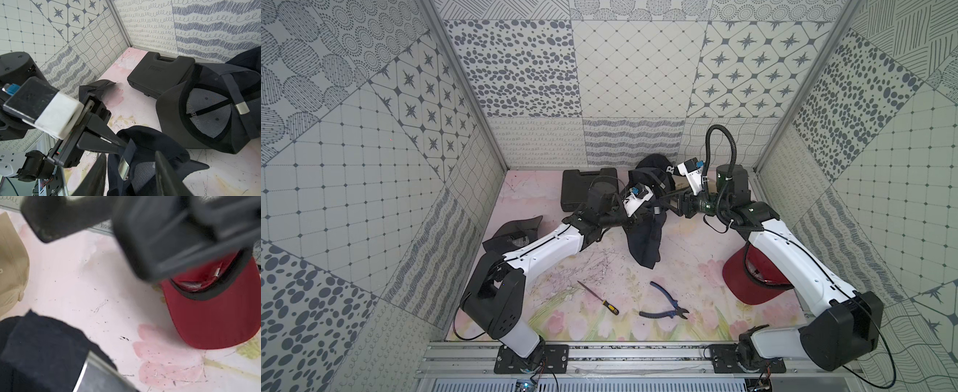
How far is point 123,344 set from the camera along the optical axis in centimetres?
40.9

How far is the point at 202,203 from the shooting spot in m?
0.051

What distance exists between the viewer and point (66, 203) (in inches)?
3.35

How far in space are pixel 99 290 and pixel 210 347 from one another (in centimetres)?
18.9

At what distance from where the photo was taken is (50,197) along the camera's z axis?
8.1 centimetres

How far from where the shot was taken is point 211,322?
1.493 feet

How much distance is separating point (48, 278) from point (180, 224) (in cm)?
44.5

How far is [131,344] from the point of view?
41.2 cm

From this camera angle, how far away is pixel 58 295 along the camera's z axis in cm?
44.3

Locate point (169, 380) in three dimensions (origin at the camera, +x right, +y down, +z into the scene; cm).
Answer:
(4.7, 11.1, 39.0)

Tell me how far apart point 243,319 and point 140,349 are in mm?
165

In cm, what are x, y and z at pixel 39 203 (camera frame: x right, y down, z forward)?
(-2.8, -2.7, 7.9)

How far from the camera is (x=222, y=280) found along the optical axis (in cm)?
49.0

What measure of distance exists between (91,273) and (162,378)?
21.5cm

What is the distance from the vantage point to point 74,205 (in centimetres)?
8.7

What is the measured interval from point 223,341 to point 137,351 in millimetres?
130

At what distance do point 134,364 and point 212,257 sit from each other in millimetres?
347

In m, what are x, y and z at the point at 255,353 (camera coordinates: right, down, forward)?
(0.172, 0.084, 0.462)
